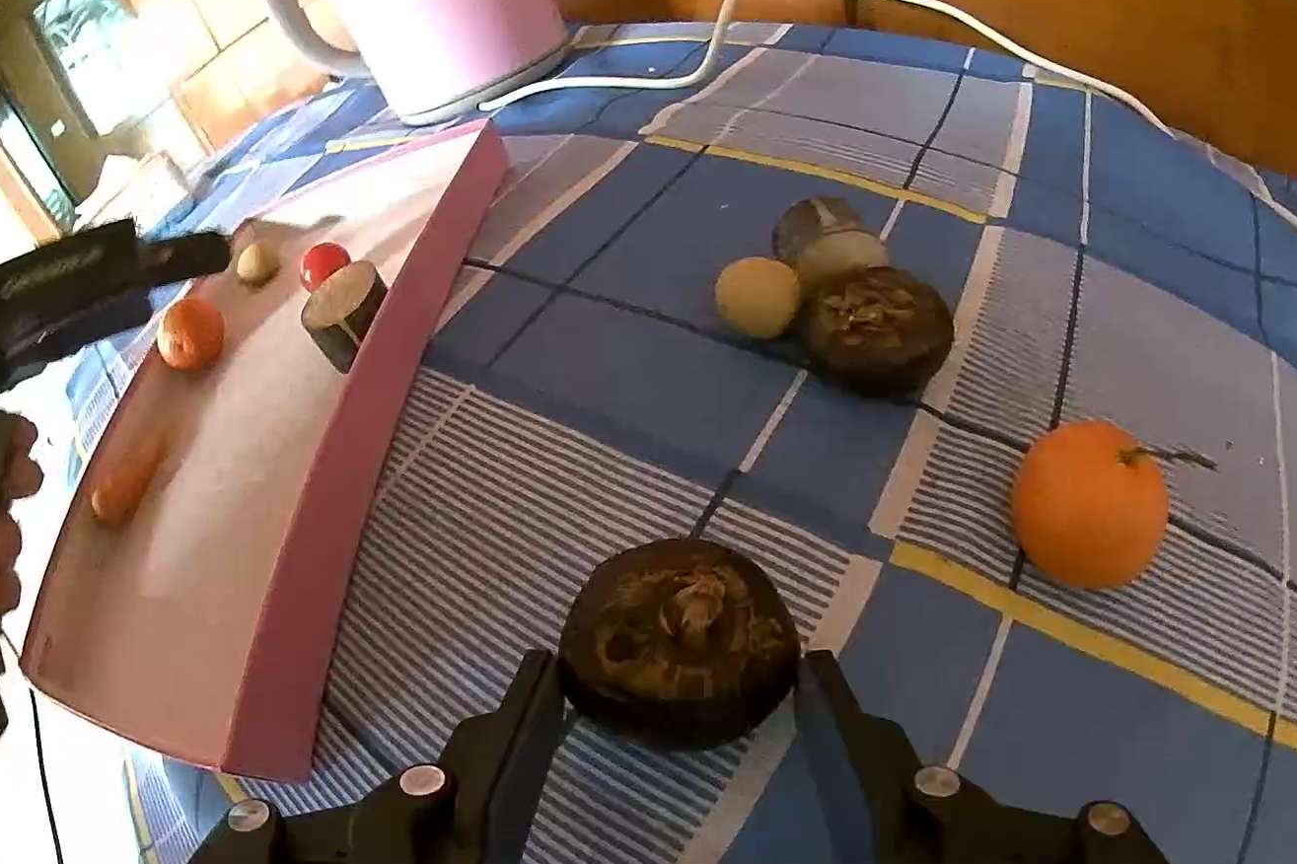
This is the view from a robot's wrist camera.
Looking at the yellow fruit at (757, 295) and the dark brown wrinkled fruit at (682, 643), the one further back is the yellow fruit.
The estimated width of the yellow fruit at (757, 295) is 2.6 centimeters.
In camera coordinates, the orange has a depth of 10.9 centimeters.
